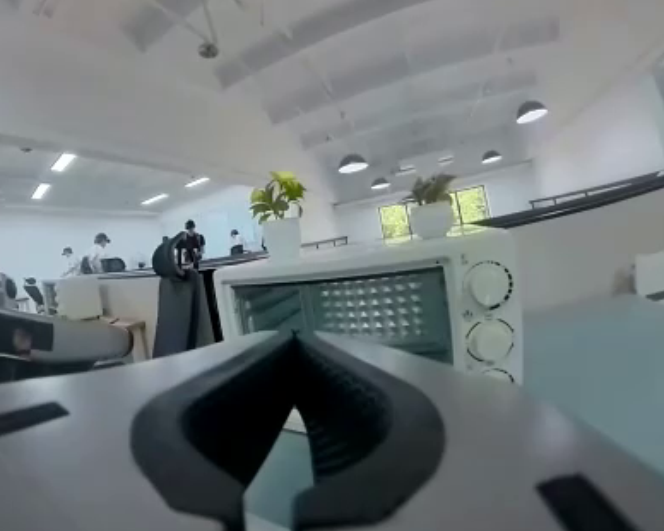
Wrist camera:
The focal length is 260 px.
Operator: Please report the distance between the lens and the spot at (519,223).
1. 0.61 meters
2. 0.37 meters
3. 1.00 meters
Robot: 1. 0.61 meters
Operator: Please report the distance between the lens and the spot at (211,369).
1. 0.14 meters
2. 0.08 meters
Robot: 2. 0.08 meters
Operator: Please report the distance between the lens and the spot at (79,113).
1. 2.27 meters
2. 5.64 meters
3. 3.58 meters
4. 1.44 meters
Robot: 4. 1.44 meters
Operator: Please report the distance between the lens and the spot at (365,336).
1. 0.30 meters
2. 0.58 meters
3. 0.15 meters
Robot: 2. 0.58 meters
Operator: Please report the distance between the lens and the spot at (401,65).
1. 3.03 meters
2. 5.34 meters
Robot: 1. 3.03 meters
